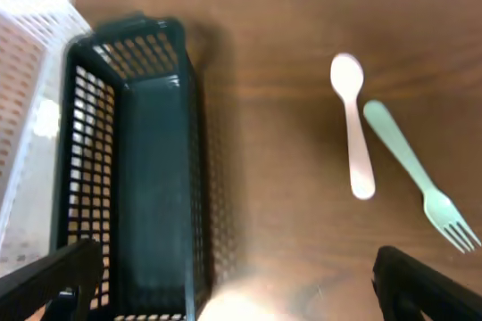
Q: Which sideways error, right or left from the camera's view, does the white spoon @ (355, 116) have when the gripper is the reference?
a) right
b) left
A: a
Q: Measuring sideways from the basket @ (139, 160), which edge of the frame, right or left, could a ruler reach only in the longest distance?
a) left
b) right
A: b
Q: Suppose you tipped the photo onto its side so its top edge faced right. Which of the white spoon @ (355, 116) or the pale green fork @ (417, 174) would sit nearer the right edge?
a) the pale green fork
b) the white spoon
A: b
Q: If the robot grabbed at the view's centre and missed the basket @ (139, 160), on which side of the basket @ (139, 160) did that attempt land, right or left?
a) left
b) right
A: b
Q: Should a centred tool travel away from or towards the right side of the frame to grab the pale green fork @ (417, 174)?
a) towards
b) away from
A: a
